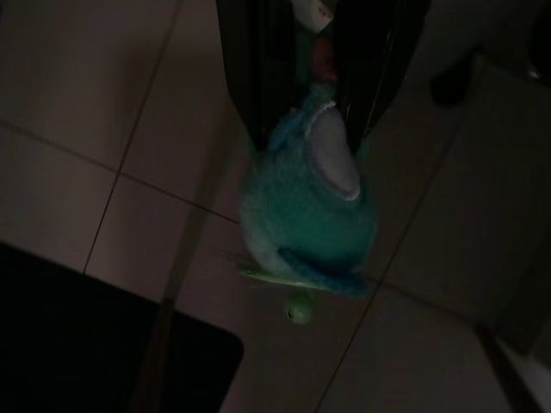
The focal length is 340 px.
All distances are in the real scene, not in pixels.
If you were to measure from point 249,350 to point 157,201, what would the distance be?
1.397ft

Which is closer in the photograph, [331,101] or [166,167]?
[331,101]

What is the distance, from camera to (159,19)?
72.0cm

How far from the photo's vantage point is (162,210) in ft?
2.575

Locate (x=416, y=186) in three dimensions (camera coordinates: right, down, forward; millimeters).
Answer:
(312, -60, 751)

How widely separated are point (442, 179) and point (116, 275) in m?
0.783

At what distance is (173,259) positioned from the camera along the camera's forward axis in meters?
0.803

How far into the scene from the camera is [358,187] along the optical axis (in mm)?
84

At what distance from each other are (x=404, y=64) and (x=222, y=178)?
70.6 cm

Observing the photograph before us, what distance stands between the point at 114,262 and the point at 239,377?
16.52 inches

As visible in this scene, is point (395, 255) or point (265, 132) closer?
point (265, 132)

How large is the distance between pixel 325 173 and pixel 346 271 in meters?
0.031

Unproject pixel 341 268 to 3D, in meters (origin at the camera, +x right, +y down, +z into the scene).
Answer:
(0.018, 0.015, 0.093)

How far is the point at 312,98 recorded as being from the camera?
80 mm

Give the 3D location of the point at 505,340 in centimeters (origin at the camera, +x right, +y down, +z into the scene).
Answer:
(52.1, 28.7, 76.1)

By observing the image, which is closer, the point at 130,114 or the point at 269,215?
the point at 269,215

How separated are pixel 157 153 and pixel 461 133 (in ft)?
2.182

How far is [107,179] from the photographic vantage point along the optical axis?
78.0cm

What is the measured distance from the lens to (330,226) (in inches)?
3.30

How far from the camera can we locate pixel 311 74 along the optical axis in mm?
81

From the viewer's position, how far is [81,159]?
0.776 m
